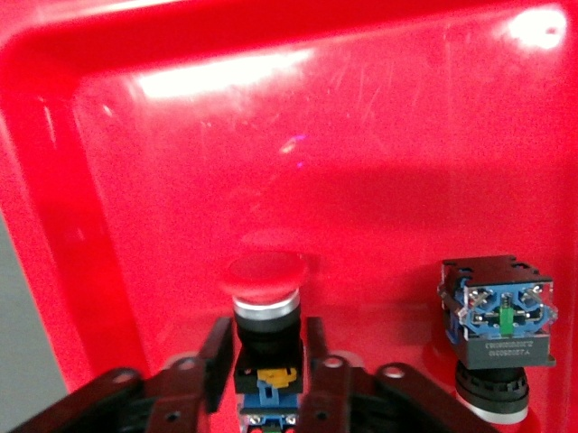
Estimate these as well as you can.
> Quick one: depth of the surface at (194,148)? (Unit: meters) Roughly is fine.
0.16 m
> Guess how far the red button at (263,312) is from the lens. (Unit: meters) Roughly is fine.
0.14 m
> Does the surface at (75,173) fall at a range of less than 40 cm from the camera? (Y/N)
Y
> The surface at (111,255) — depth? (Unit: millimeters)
173 mm
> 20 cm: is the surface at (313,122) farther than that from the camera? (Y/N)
N
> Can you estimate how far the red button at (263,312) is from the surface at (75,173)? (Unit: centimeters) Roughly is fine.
11 cm
